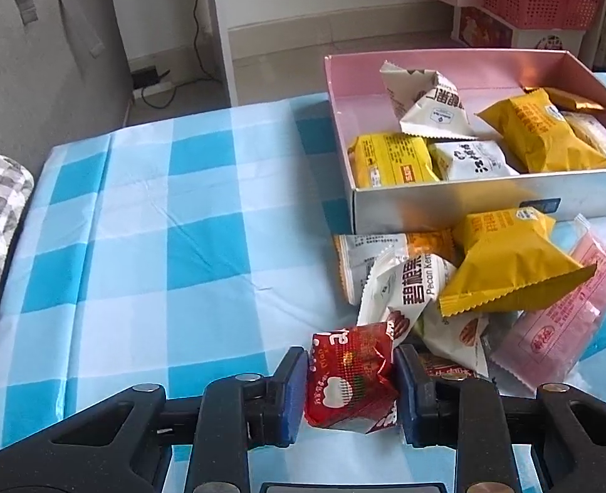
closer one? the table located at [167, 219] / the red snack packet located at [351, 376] The red snack packet
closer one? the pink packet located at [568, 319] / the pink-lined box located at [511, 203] The pink packet
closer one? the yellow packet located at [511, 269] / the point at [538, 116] The yellow packet located at [511, 269]
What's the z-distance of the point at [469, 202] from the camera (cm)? Approximately 27.8 cm
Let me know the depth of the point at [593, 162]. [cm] Approximately 29.1 cm
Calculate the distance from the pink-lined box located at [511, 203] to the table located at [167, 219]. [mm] Approximately 238 mm
